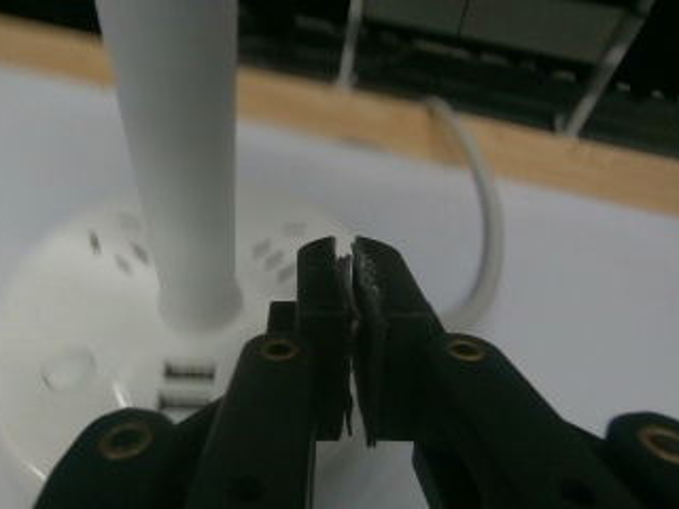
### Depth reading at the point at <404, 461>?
approximately 14.0 centimetres

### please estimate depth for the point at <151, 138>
approximately 8.4 centimetres

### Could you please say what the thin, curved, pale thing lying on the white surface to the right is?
It appears to be a power cord or cable.

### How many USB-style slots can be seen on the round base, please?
Two slots.

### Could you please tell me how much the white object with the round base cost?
Sorry, the photo can't show that.

